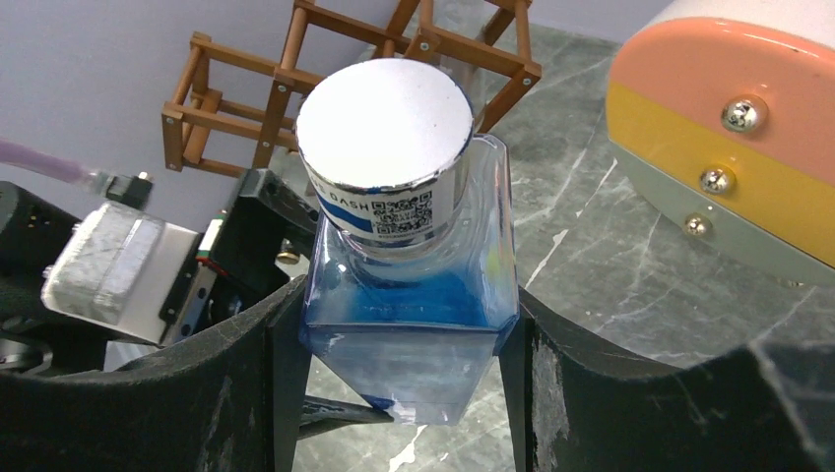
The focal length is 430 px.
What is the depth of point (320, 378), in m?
0.520
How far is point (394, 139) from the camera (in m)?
0.075
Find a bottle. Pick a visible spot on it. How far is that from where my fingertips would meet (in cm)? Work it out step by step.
Where the fingertips would meet: at (408, 287), depth ~ 14.9 cm
Bottle: at (410, 319), depth ~ 10.2 cm
Forward = object depth - fingertip depth = 10.2 - 14.9 = -4.7 cm
Right of the fingertips ~ 0.2 cm
Down from the fingertips ~ 0.2 cm
Total distance = sqrt(forward**2 + right**2 + down**2) = sqrt((-4.7)**2 + 0.2**2 + 0.2**2) = 4.7 cm
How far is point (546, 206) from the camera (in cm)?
51.2
